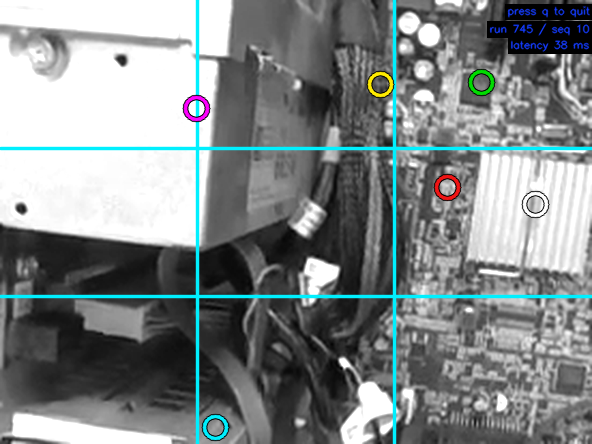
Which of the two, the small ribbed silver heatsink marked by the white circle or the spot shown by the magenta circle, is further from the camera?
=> The small ribbed silver heatsink marked by the white circle.
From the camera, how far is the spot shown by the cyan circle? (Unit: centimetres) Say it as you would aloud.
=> Twenty-four centimetres.
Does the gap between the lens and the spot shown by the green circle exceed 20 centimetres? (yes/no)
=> Yes.
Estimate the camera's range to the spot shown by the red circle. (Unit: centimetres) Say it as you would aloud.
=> Thirty-three centimetres.
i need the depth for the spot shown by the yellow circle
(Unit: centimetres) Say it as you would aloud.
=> Twenty-six centimetres.
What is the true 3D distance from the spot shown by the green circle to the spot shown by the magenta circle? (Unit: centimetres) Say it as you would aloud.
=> Sixteen centimetres.
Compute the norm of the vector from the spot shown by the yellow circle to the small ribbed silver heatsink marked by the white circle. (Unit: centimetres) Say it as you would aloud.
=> Nine centimetres.
